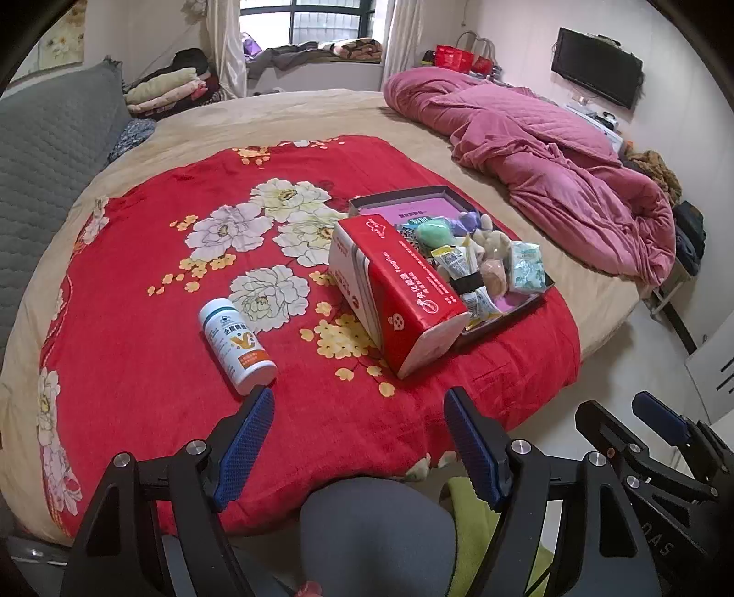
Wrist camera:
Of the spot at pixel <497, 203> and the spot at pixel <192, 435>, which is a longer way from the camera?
spot at pixel <497, 203>
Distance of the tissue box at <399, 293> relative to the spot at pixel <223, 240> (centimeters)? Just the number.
32.3
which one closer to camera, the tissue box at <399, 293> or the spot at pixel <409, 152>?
tissue box at <399, 293>
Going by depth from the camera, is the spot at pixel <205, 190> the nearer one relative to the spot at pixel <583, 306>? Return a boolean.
false
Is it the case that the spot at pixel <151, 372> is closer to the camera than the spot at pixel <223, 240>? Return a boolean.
true
